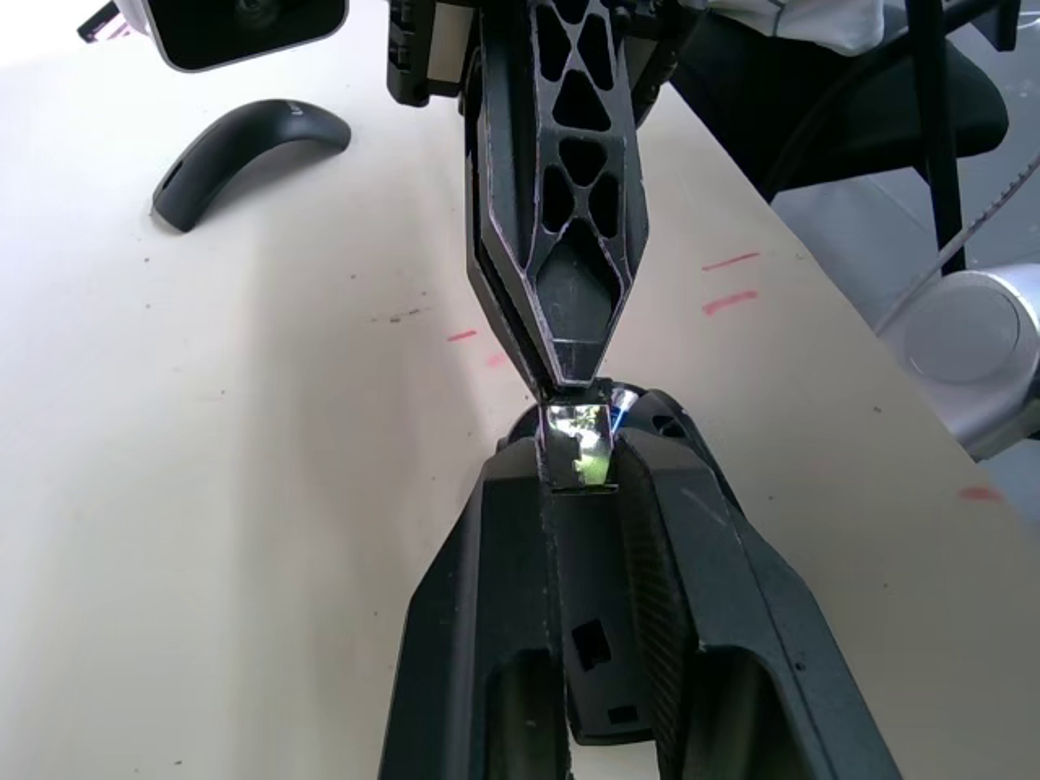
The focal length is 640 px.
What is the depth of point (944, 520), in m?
0.169
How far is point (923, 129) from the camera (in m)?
0.772
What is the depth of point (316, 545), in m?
0.201
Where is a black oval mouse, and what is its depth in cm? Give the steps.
Location: (262, 125)
Edges: (153, 200), (325, 110)
Size in pixels = √((325 - 153)² + (200 - 110)²) = 194 px
Real size ≈ 10.3 cm
Distance = focal length · real size / size in pixels = 640 · 10.3 / 194 = 34.0 cm
